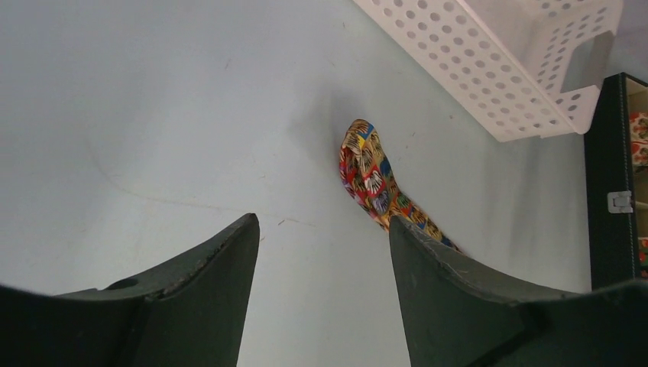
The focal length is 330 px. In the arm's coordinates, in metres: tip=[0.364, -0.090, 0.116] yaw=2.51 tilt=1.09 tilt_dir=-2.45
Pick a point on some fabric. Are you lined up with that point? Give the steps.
Fabric: pixel (365, 167)
Spot straight below the gripper: (260, 227)
Error right in the image: about 0.069 m
Error up in the image: about 0.044 m
Image right, in the arm's axes = (cos(yaw), sin(yaw)) = (cos(2.51), sin(2.51)) = (-0.807, 0.590)
Image up, in the arm's axes = (-sin(yaw), cos(yaw)) = (-0.590, -0.807)
Move = error right * image right + error up * image up = 0.069 * (-0.807, 0.590) + 0.044 * (-0.590, -0.807) = (-0.082, 0.005) m
Goal = tip + move = (0.364, -0.090) + (-0.082, 0.005) = (0.282, -0.085) m
Length of the move = sqrt((-0.082)^2 + 0.005^2) = 0.082 m
Lined up (within 0.02 m)? 0.082 >= 0.02, so no
